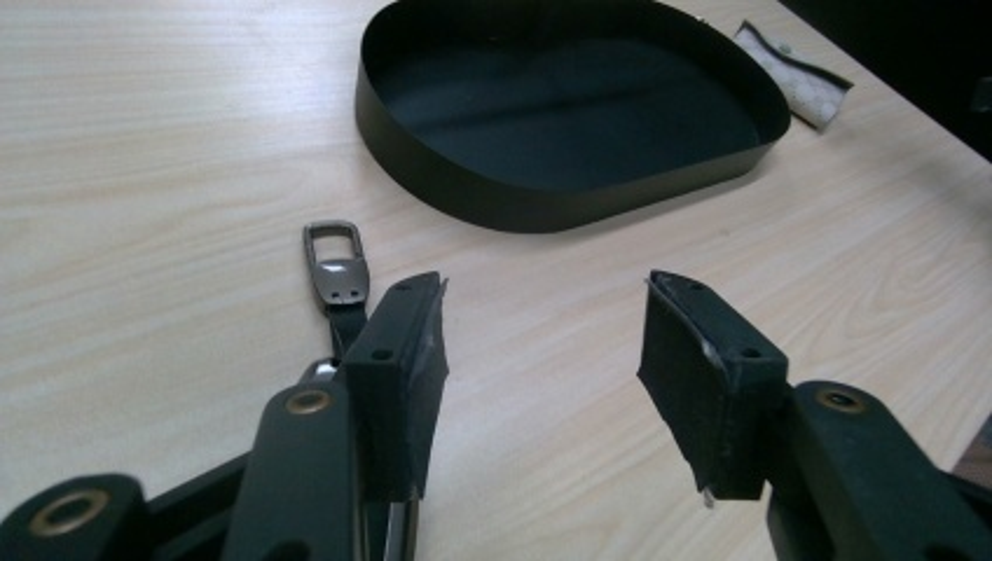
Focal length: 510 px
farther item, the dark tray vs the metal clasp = dark tray
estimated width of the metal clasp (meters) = 0.02
